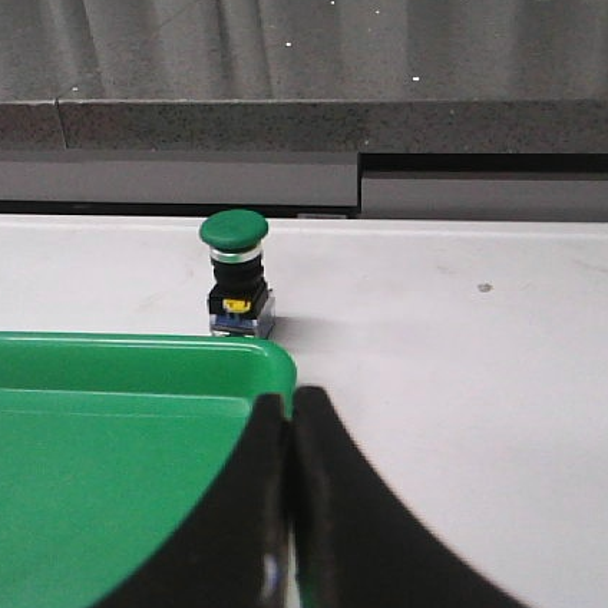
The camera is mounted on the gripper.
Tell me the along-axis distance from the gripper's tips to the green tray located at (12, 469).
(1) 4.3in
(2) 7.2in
(2)
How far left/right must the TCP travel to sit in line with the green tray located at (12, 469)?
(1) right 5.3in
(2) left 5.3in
(2)
